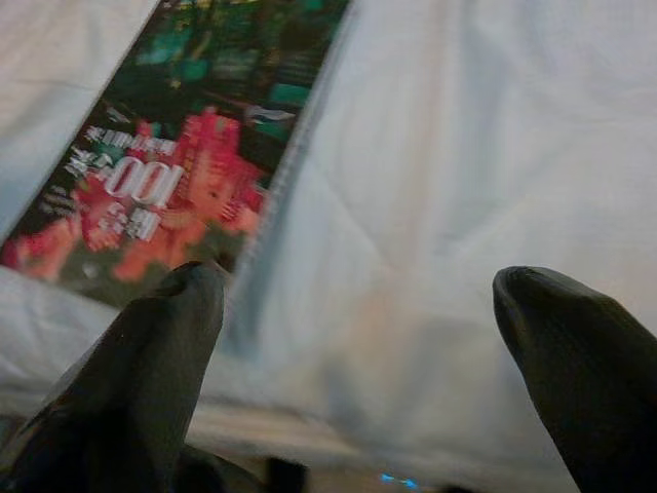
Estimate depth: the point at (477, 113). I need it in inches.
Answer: 6.8 inches
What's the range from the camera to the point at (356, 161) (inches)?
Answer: 7.1 inches
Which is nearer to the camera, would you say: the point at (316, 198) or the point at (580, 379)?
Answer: the point at (580, 379)
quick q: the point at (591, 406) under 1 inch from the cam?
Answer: no
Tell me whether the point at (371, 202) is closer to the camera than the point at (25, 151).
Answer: yes
